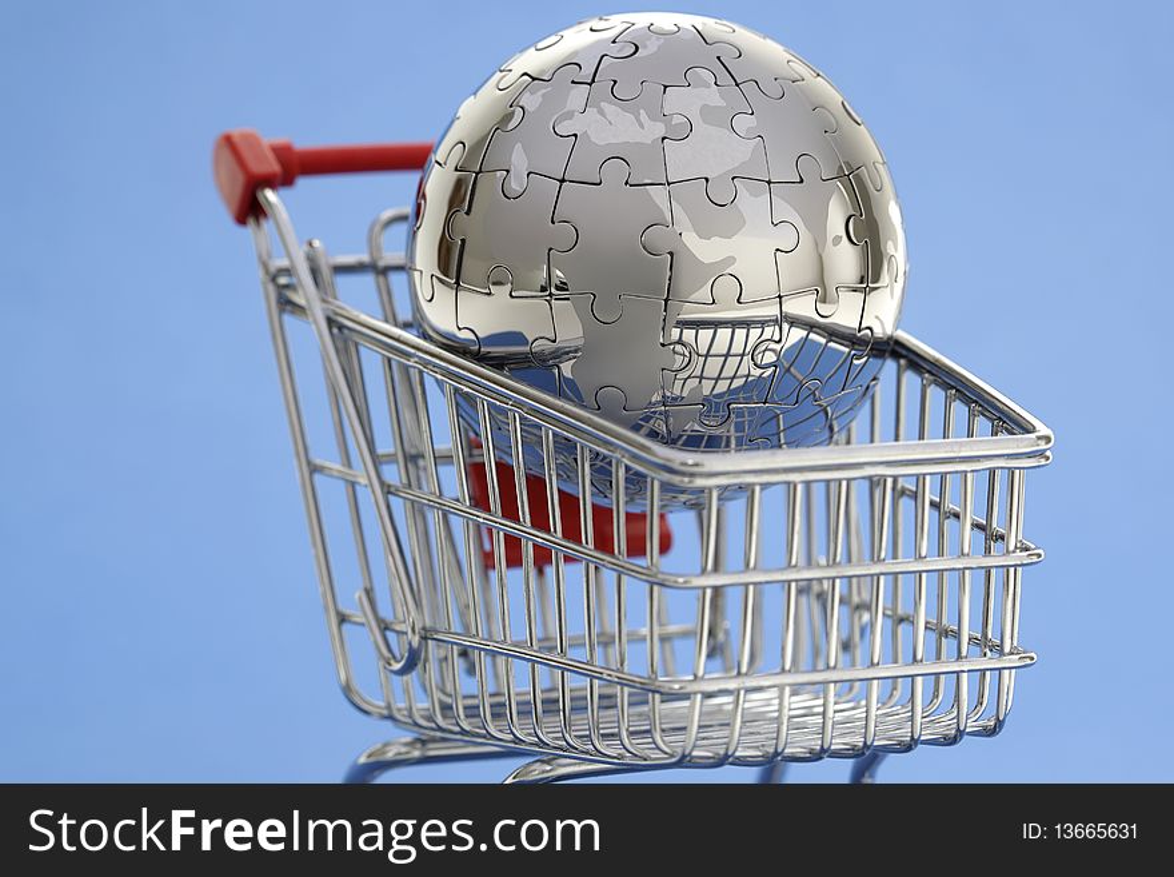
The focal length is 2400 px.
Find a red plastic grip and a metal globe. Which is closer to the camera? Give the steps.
Red plastic grip: pixel (292, 163), depth: about 43.4 cm
Metal globe: pixel (663, 238), depth: about 35.5 cm
Compare the depths: 35.5 < 43.4
Closer to the camera: metal globe
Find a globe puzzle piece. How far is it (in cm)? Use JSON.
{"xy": [711, 136], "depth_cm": 36.0}
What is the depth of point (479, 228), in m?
0.37
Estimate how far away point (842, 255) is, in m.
0.36
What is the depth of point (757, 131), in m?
0.36
